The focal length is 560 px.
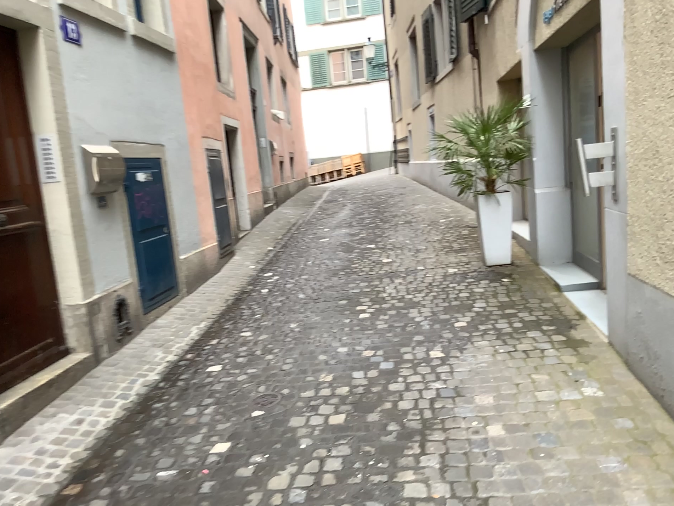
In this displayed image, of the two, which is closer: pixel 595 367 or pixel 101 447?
pixel 101 447

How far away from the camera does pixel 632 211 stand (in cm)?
293

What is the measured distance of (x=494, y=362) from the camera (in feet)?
10.9

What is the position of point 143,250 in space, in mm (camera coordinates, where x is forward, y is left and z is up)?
(4530, 1554, 17)

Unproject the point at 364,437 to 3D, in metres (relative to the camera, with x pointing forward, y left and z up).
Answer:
(2.72, -0.13, -0.89)

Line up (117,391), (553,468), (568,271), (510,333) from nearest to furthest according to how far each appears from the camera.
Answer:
(553,468)
(117,391)
(510,333)
(568,271)

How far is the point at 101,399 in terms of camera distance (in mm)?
3401

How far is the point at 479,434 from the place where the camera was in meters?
2.62

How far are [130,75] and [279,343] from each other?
8.01 ft

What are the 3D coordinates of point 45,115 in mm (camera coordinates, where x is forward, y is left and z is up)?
(3617, 1875, 886)

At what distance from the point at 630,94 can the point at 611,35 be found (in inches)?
13.0

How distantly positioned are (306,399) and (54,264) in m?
1.93

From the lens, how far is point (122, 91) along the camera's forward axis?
4.36 meters

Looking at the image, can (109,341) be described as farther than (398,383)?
Yes

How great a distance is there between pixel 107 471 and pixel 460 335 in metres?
2.28

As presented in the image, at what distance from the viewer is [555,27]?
172 inches

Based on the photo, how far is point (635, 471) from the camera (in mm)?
2238

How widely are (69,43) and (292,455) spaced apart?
3121 mm

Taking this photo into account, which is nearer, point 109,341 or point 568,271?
point 109,341

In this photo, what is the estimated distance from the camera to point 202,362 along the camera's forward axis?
3.86m

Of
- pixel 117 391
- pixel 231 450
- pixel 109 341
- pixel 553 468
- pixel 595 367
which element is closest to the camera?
pixel 553 468

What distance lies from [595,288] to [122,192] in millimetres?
3664

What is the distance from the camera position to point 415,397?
9.98ft
